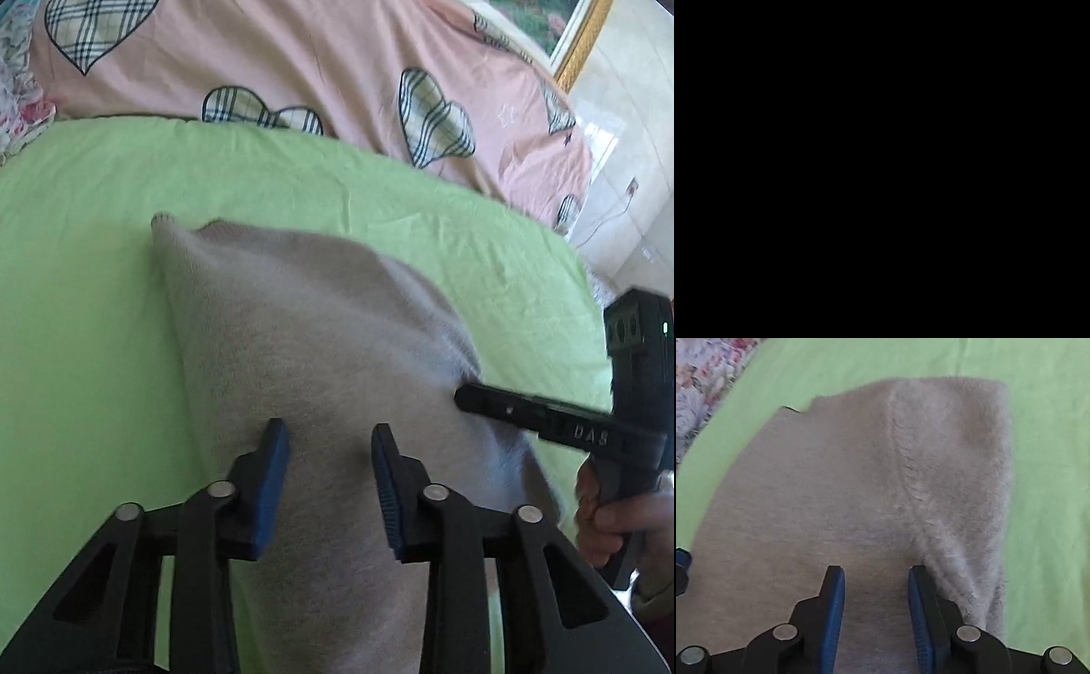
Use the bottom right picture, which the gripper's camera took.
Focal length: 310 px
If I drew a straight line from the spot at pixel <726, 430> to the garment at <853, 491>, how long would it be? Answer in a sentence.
The spot at pixel <726, 430> and the garment at <853, 491> are 387 millimetres apart.

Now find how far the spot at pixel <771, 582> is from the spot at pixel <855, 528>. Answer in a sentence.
From the spot at pixel <855, 528> to the spot at pixel <771, 582> it is 54 millimetres.

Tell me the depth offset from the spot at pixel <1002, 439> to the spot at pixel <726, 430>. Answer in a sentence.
The depth gap between the spot at pixel <1002, 439> and the farther spot at pixel <726, 430> is 300 millimetres.

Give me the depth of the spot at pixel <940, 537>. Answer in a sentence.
The spot at pixel <940, 537> appears at a camera distance of 129 millimetres.

